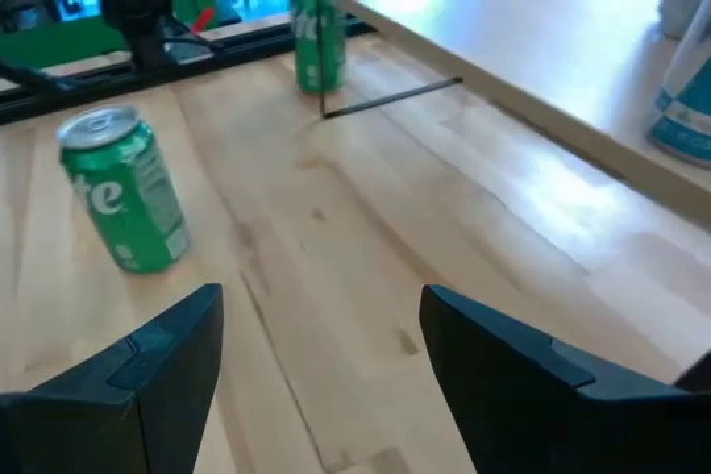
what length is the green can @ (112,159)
127 millimetres
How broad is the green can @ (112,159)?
58 millimetres
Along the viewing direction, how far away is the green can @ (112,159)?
272 millimetres
